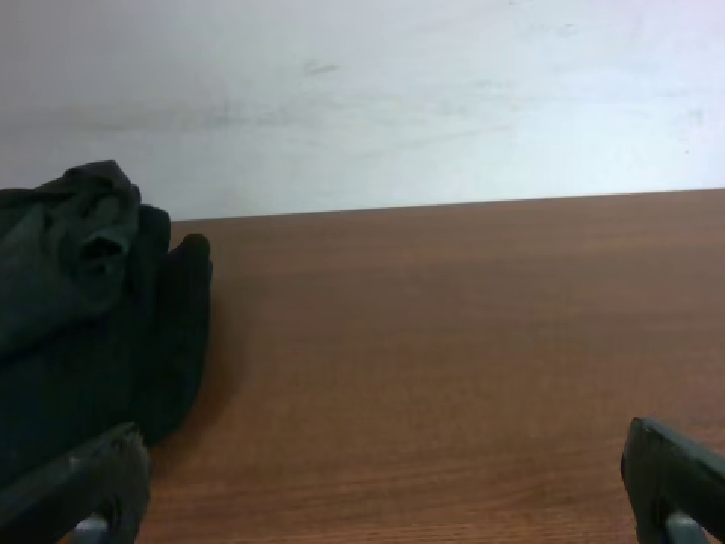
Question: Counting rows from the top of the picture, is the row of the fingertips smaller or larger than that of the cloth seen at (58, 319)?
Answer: Larger

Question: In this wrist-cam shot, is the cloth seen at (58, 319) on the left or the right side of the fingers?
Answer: Left

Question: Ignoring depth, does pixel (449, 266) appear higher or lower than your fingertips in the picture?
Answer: Higher

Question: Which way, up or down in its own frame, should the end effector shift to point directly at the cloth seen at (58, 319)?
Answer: Down

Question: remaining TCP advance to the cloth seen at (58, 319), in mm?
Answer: Approx. 164 millimeters

